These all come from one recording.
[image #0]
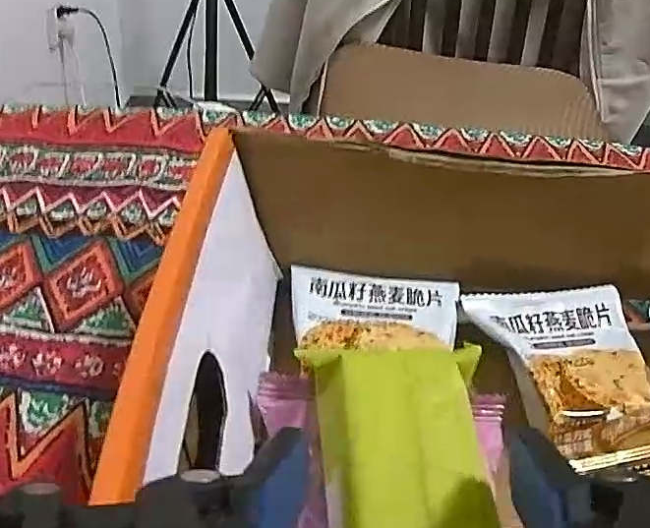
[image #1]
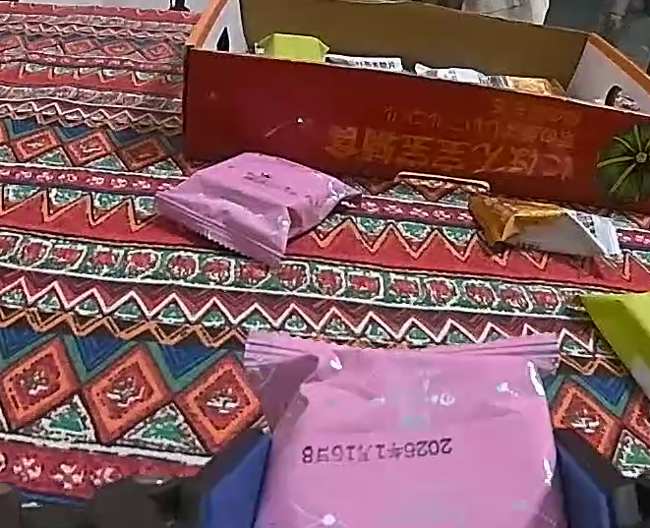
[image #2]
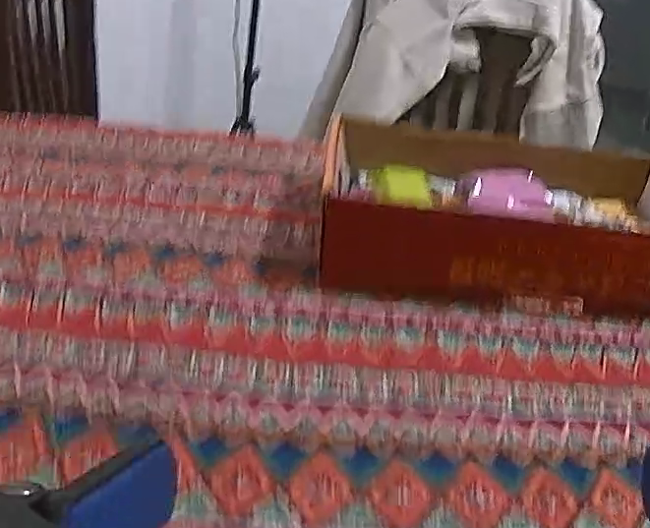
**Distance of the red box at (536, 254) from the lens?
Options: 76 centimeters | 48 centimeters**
48 centimeters

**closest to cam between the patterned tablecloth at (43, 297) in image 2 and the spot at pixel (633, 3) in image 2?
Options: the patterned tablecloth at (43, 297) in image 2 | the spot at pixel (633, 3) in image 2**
the patterned tablecloth at (43, 297) in image 2

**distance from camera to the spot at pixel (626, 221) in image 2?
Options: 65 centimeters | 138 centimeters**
65 centimeters

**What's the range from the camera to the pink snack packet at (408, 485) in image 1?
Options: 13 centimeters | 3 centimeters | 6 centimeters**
13 centimeters

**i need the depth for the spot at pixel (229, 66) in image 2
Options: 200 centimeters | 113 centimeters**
200 centimeters

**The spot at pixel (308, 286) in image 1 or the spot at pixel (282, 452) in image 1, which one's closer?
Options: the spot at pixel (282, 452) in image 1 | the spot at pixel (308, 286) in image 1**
the spot at pixel (282, 452) in image 1

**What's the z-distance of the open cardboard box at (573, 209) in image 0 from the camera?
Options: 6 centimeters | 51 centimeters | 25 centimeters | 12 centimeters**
25 centimeters

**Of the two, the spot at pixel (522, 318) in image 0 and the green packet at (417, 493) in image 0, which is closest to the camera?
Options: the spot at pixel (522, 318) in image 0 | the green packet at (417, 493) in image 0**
the green packet at (417, 493) in image 0

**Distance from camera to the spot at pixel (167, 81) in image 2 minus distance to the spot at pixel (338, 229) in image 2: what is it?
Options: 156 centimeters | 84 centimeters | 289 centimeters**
156 centimeters

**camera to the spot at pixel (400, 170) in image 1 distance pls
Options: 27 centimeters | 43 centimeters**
43 centimeters

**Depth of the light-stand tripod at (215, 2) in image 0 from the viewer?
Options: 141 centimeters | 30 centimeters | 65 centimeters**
141 centimeters

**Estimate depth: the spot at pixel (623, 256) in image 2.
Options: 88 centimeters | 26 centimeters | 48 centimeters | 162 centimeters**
48 centimeters

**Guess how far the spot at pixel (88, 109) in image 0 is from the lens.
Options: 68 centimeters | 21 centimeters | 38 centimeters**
38 centimeters

